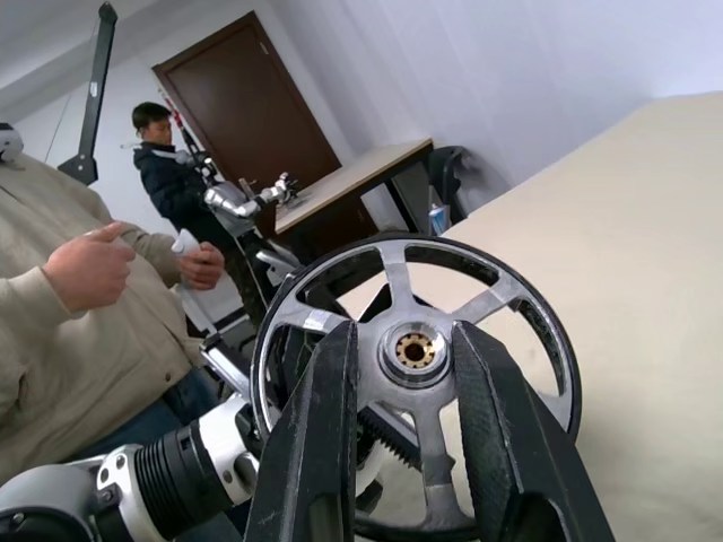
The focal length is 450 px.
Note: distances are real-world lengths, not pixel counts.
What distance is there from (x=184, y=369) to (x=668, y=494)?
2.139 ft

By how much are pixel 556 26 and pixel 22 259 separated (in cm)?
100.5

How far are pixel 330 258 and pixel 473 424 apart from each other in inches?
2.16

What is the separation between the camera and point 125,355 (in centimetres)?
60.8

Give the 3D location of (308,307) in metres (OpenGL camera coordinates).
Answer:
(-0.012, -0.009, -0.110)

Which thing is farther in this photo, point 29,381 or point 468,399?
point 29,381

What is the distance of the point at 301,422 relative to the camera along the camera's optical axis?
2.72 inches

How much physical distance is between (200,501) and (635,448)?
0.239 meters

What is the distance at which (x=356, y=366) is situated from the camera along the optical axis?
83 mm

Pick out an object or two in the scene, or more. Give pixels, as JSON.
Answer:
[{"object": "beige jacket", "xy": [68, 328]}]

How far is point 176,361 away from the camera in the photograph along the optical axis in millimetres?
697

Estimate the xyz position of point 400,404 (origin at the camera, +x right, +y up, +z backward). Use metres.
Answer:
(0.010, -0.029, -0.097)

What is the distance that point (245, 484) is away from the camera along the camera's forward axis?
0.242m

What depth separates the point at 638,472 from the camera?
23.2 cm

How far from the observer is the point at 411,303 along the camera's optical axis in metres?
0.107

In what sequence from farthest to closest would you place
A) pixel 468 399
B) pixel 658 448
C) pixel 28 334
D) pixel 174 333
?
pixel 174 333
pixel 28 334
pixel 658 448
pixel 468 399

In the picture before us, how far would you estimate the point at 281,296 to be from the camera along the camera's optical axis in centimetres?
11.1

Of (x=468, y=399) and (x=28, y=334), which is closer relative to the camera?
(x=468, y=399)
